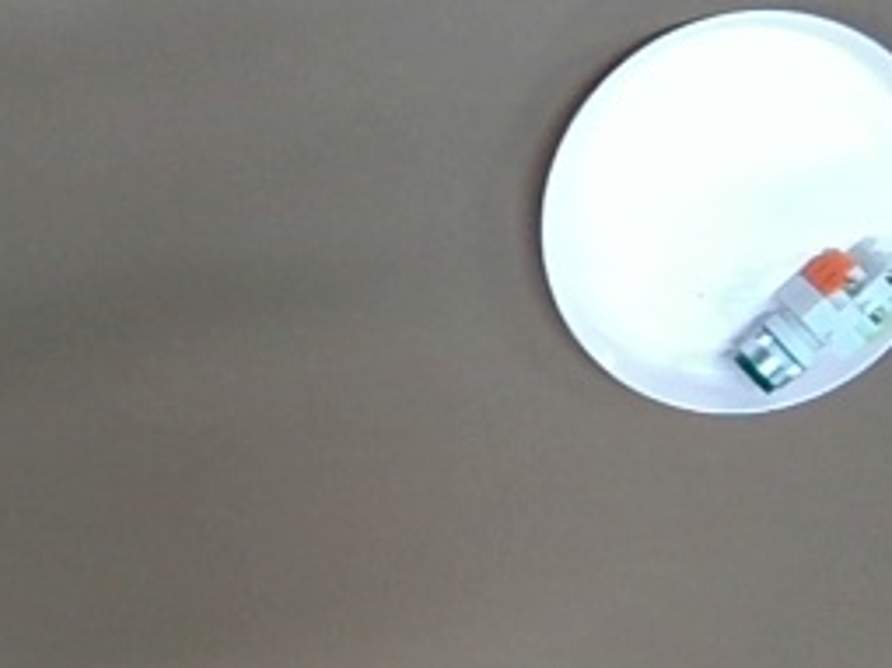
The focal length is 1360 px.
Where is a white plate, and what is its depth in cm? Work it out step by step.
Position in the image: (753, 141)
Endpoints: (750, 12), (750, 410)
Apparent span = 410 - 12 = 398 px
Actual span ~ 18.1 cm
Distance = focal length * actual span / apparent span = 1360 * 18.1 / 398 = 61.8 cm
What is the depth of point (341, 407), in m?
0.635
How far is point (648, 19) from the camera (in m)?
0.589
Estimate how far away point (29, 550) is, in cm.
65.2
